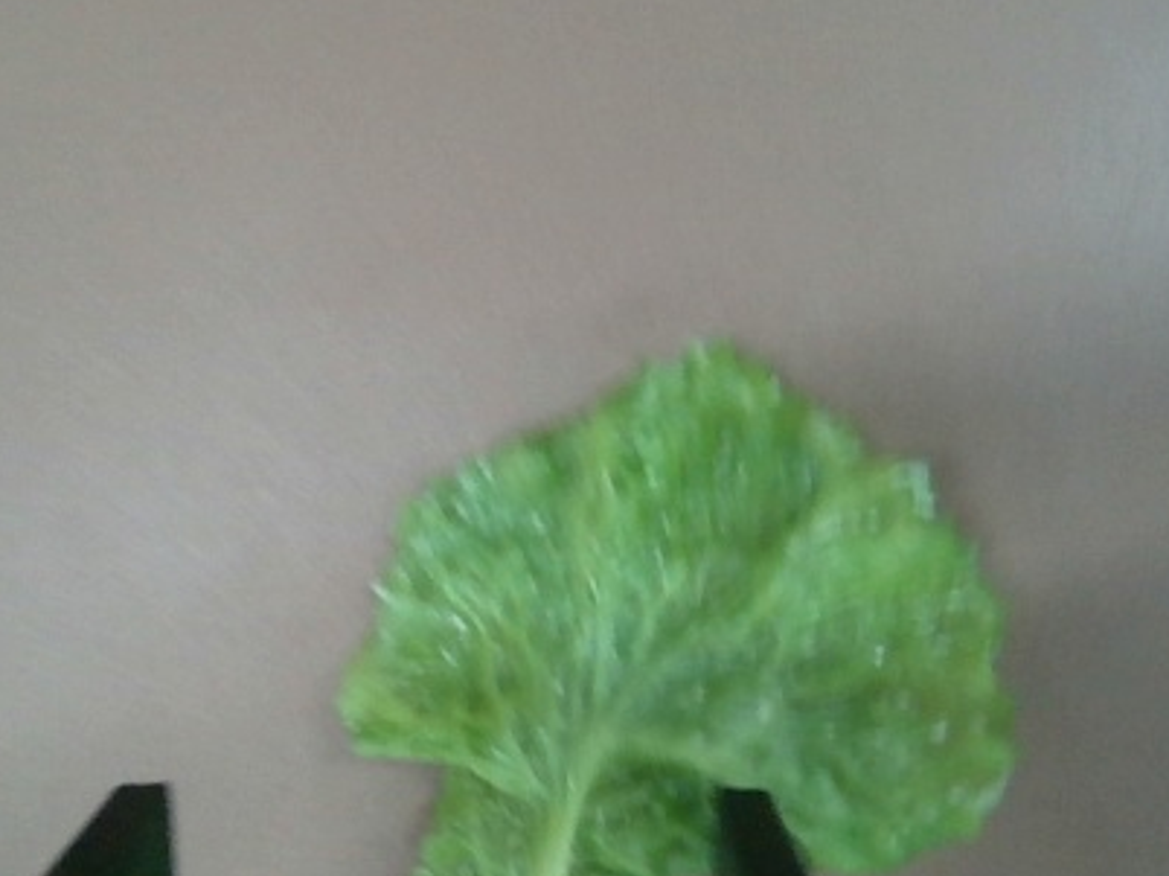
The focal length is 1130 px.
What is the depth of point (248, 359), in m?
0.253
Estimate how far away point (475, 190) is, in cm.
24.8
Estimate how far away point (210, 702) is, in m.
0.253
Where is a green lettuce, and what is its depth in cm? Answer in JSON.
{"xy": [673, 598], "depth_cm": 23.3}
